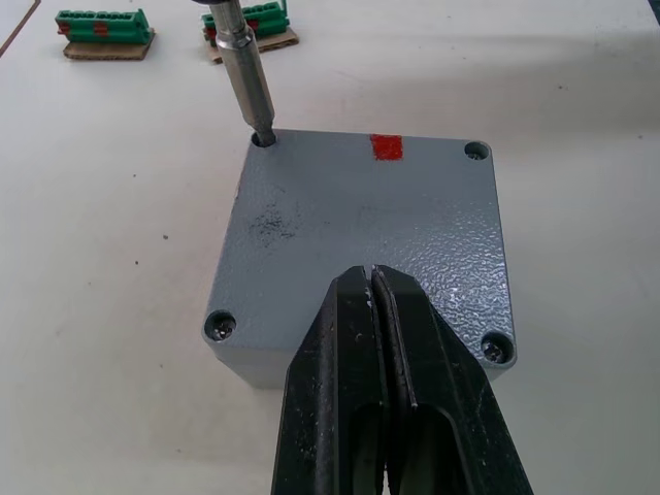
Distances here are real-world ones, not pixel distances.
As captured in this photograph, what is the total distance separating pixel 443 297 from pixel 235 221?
5.9 cm

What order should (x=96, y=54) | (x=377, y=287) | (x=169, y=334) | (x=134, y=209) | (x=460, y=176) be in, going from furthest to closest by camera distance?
(x=96, y=54) → (x=134, y=209) → (x=169, y=334) → (x=460, y=176) → (x=377, y=287)

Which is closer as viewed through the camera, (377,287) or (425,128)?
(377,287)

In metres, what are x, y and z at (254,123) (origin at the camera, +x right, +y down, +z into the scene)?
(-0.023, -0.037, 0.122)

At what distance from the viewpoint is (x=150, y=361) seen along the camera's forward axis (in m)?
0.15

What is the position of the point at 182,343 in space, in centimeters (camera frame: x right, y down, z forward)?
(-5.5, 3.6, 15.0)

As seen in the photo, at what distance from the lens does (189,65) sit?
0.23 meters

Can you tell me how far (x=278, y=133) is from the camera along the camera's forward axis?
5.08 inches

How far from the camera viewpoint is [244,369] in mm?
115

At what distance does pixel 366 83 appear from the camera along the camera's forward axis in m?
0.22

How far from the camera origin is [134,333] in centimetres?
15.2

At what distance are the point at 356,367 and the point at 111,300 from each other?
0.430 ft

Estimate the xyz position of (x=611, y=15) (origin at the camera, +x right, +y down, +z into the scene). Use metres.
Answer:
(0.180, -0.148, 0.257)

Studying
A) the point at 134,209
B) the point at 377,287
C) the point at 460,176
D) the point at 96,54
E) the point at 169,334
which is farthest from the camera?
the point at 96,54

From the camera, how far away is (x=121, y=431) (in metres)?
0.14

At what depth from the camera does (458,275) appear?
0.10 metres

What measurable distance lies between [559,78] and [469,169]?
15.5 centimetres

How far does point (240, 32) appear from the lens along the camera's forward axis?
9.9cm

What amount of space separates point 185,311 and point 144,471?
5.5 centimetres

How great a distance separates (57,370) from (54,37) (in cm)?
20.6

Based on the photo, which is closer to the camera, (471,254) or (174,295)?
(471,254)

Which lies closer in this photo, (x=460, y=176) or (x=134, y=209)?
(x=460, y=176)

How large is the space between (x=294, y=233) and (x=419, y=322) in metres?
0.05
